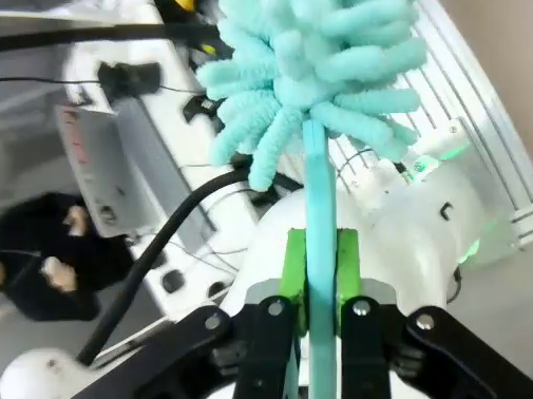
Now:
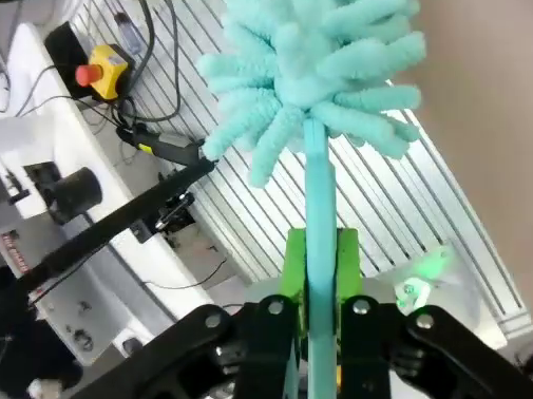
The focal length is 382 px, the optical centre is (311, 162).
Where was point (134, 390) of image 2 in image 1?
on the gripper
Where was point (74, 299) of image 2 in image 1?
[112, 182]
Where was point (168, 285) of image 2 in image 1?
[201, 168]
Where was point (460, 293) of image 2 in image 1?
[469, 173]
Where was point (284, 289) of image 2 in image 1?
on the gripper
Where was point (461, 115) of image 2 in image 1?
out of view
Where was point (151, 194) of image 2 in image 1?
[205, 26]
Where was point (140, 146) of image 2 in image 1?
[204, 48]
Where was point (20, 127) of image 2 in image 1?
[107, 13]
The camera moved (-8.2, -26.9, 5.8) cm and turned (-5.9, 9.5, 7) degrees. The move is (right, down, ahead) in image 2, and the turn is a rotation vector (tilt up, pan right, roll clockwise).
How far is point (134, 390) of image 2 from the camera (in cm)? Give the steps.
Match in image 1: it moves with the camera, so can't triangulate
Depth ≈ 7.1 cm
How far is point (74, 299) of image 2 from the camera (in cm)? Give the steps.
Match in image 1: (112, 182)
Lens distortion: too large to triangulate
Depth ≈ 69.2 cm
